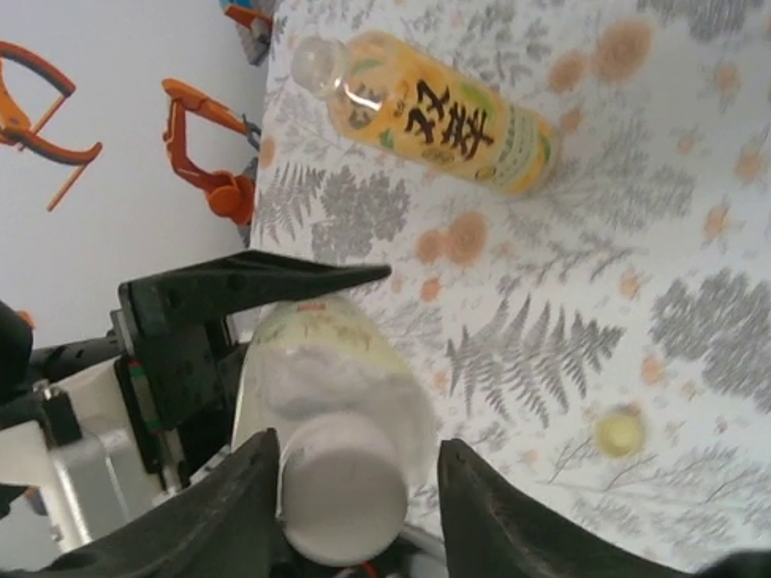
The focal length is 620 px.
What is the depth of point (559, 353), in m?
0.45
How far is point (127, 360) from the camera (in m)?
0.24
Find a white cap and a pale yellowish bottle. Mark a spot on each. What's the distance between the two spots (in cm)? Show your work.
White cap: at (342, 493), depth ≈ 14.1 cm
Pale yellowish bottle: at (396, 100), depth ≈ 35.2 cm
Difference across the image ≈ 18.2 cm
Depth difference = 35.2 - 14.1 = 21.1 cm
Total distance = √(difference across the image² + depth difference²) = √(18.2² + 21.1²) = 27.9 cm
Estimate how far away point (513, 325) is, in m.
0.48
